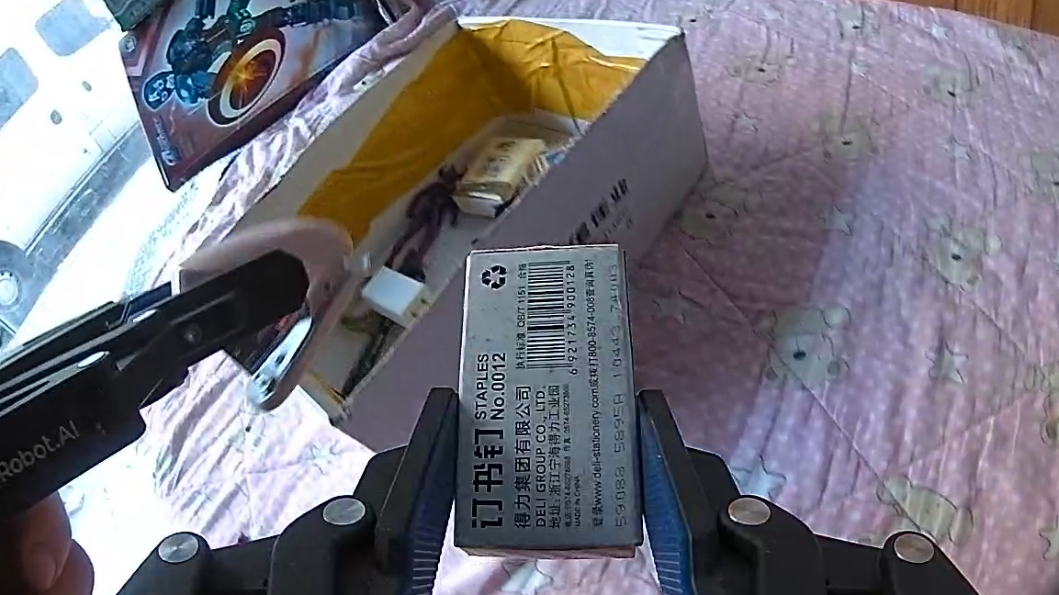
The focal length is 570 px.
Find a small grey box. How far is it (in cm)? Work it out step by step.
Position in the image: (546, 399)
Opposite edges: (460, 400), (634, 400)
Size in pixels = 634 - 460 = 174 px
True size: about 3.4 cm
Depth = focal length * true size / size in pixels = 570 * 3.4 / 174 = 11.1 cm
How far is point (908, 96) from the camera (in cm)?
38.5
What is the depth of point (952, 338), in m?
0.26
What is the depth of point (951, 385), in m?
0.24
